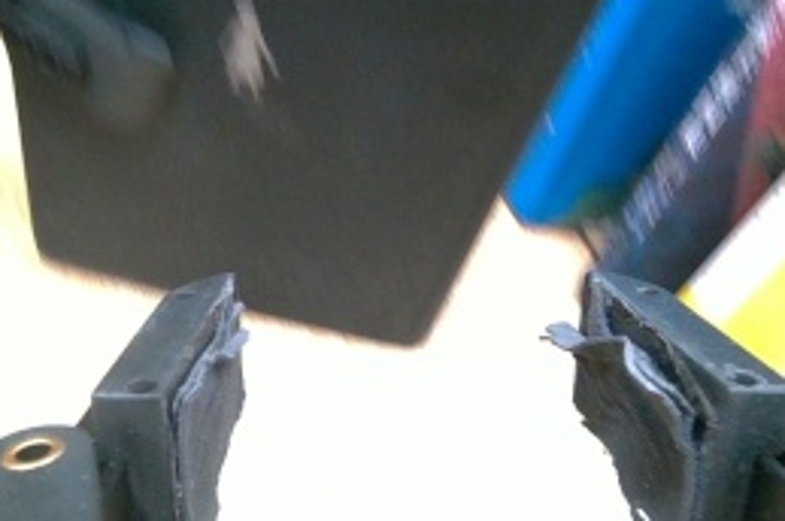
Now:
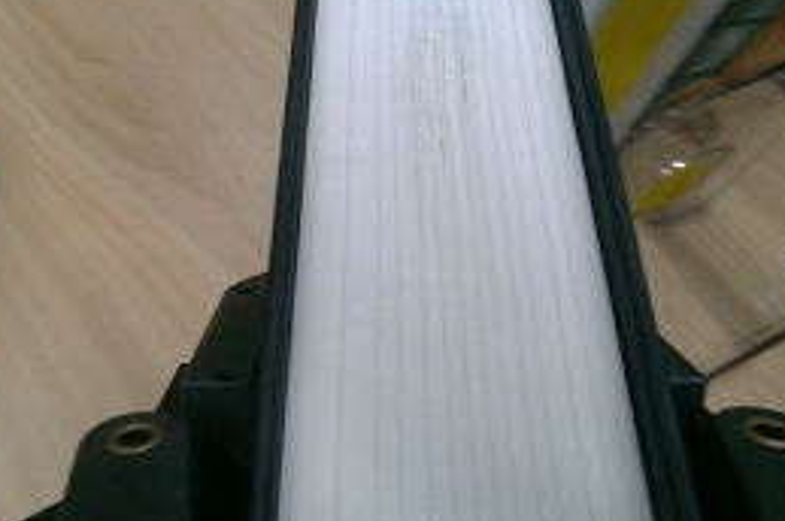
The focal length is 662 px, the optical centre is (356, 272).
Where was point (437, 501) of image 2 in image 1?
out of view
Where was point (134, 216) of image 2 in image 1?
hidden
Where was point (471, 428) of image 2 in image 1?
out of view
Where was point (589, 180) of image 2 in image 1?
moved
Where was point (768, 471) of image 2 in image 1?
on the gripper
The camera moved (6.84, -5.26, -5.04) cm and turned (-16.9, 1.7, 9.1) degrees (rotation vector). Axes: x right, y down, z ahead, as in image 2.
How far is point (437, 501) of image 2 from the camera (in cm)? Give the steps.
In image 1: out of view, so can't triangulate
Depth by eye ≈ 6.4 cm
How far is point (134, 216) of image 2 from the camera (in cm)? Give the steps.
In image 1: hidden, so can't triangulate
Depth by eye ≈ 31.3 cm
